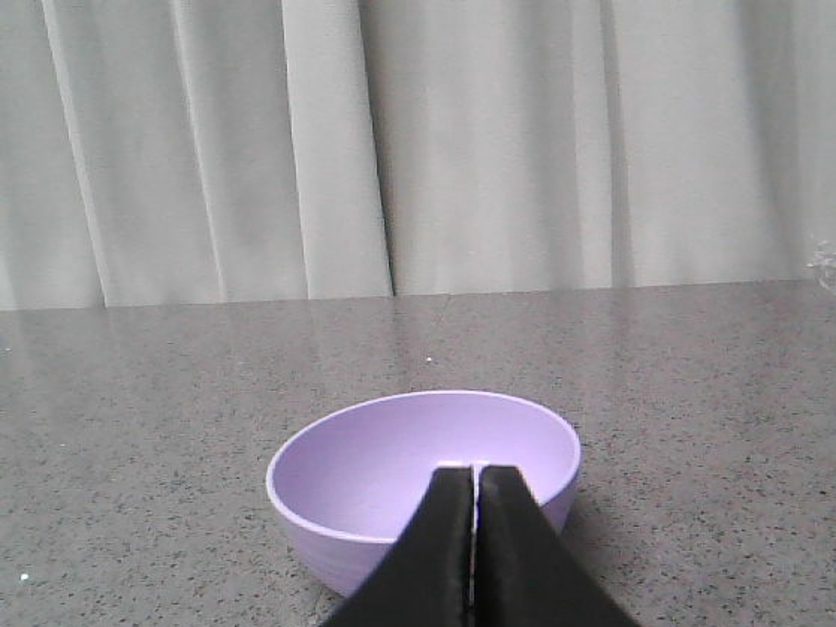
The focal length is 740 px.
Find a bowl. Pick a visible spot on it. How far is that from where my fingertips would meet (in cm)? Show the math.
Where the fingertips would meet: at (475, 521), depth ≈ 12.0 cm
Bowl: at (347, 482), depth ≈ 35.3 cm
Ahead = object depth - fingertip depth = 35.3 - 12.0 = 23.3 cm
Right of the fingertips ≈ -6.1 cm
Down from the fingertips ≈ 3.9 cm
Straight-line distance = sqrt(ahead^2 + right^2 + down^2) = sqrt(23.3^2 + (-6.1)^2 + 3.9^2) = 24.4 cm
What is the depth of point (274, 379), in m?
0.578
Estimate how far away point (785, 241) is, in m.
0.763
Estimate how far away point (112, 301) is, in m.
0.824
